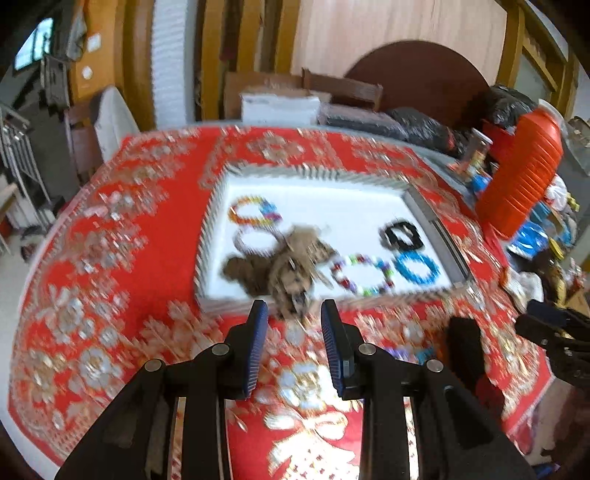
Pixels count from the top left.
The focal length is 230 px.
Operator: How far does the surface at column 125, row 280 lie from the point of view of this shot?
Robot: roughly 0.209 m
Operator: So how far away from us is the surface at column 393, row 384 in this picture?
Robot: roughly 0.057 m
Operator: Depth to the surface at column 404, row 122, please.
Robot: roughly 0.749 m
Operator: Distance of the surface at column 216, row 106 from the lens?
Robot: roughly 0.918 m
